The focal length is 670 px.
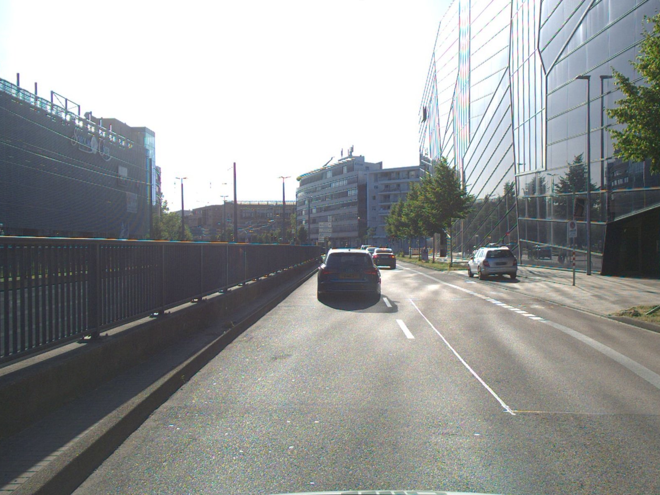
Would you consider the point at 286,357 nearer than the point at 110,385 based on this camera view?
No

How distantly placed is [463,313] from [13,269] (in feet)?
36.5

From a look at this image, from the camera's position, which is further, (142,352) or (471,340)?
(471,340)

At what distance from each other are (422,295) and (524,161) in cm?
2534

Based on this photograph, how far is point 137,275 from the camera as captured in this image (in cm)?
836

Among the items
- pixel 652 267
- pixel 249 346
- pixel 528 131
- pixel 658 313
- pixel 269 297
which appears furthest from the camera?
pixel 528 131

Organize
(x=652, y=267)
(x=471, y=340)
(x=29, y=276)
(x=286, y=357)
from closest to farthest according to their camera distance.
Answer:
(x=29, y=276)
(x=286, y=357)
(x=471, y=340)
(x=652, y=267)

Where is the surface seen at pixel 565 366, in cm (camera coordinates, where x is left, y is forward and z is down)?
(-303, 846, 146)

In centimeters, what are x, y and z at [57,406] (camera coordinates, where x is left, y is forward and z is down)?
(223, 557, 124)

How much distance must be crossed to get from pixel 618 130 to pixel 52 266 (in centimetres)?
1172

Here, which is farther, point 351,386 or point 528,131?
point 528,131

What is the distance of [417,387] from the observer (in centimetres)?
716

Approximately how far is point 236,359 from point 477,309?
8.65 m

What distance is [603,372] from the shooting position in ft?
26.4

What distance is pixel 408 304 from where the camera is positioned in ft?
56.8

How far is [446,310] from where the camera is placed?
15528mm

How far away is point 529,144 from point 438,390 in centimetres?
3659

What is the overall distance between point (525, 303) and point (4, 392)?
14.8m

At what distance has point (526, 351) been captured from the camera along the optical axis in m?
9.69

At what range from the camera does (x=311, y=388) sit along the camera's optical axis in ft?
23.2

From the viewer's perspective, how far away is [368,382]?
744 centimetres

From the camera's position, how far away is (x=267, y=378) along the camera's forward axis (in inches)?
301

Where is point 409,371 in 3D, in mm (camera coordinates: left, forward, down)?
(-972, 8094, 1437)
